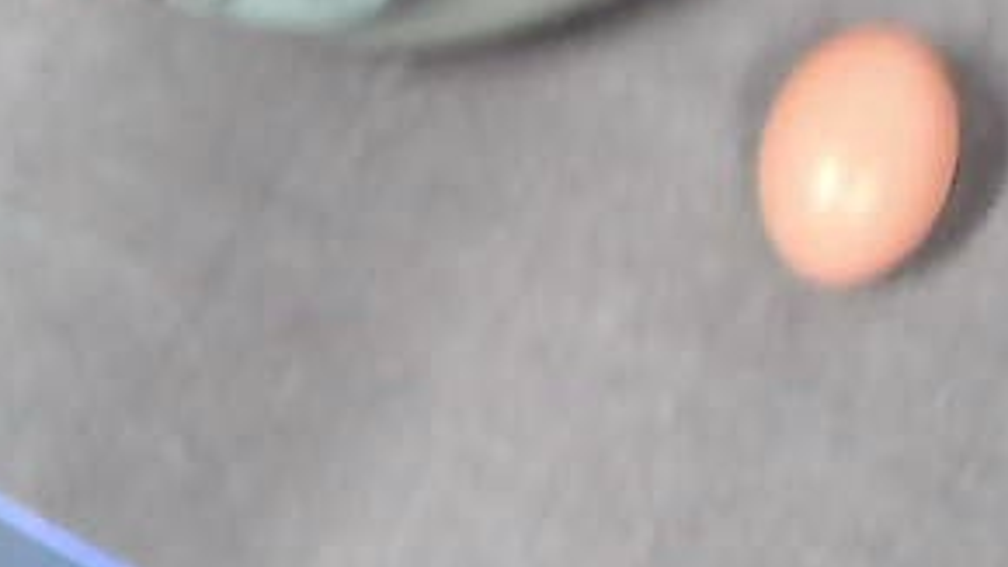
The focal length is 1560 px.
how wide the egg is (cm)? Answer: 4.3 cm
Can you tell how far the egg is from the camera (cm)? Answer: 34.2 cm
